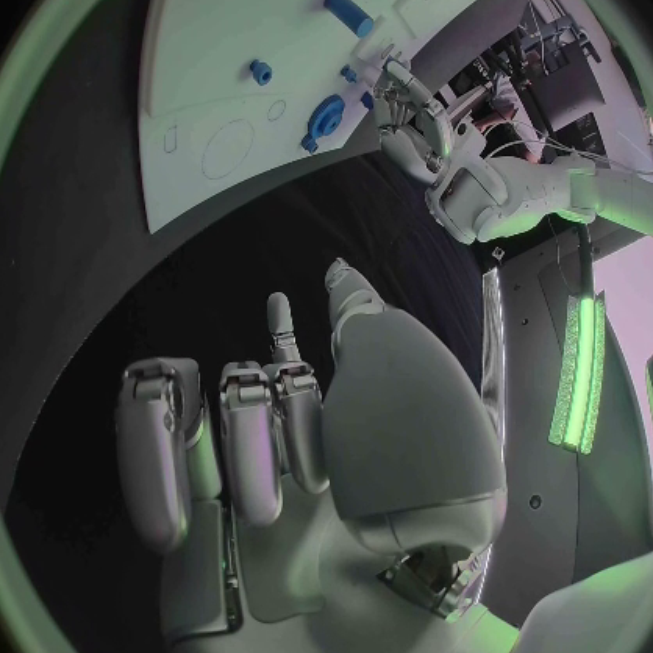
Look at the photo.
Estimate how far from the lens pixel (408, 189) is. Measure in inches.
58 inches
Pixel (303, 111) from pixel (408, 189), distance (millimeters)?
1589 millimeters
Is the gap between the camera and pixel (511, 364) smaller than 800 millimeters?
No
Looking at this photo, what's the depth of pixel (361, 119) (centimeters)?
35 centimeters
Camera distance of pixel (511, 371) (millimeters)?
1335 millimeters
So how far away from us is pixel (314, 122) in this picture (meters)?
0.23 meters
